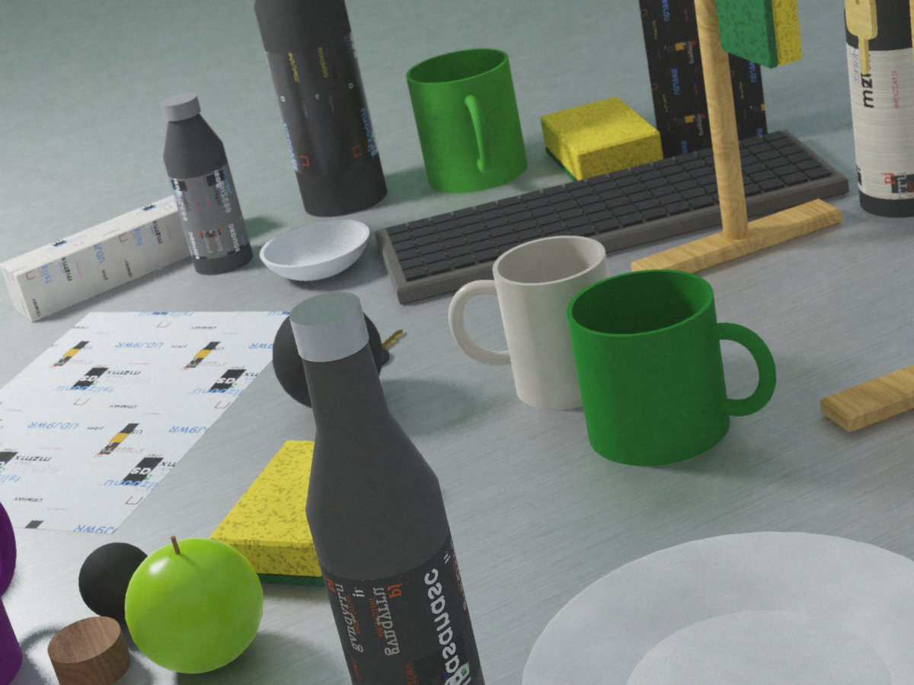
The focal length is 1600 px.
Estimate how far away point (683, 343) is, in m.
0.909
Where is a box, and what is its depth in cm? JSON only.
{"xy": [96, 259], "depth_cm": 133.2}
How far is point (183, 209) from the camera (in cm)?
131.2
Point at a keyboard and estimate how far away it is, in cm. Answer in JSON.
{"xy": [602, 212], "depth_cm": 125.0}
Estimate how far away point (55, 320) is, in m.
1.310
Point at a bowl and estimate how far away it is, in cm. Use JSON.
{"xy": [316, 249], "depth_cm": 132.4}
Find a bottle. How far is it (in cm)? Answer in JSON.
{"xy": [378, 516], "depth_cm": 67.4}
